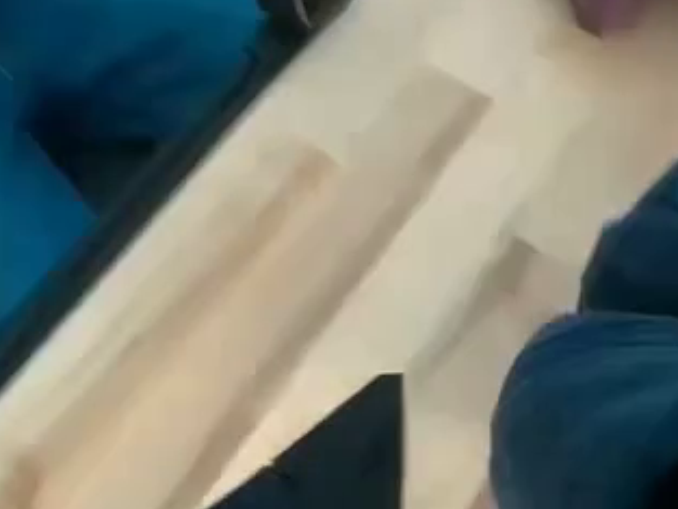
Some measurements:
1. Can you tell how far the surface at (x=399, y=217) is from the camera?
That's 31.6 centimetres.
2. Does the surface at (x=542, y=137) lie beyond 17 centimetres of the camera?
yes
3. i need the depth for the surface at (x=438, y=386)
Depth: 28.4 centimetres.
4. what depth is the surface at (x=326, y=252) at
Estimated at 31.3 centimetres.
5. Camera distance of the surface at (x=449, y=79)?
The surface at (x=449, y=79) sits about 34.2 centimetres away.
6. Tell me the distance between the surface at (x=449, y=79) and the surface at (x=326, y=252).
10.8 centimetres
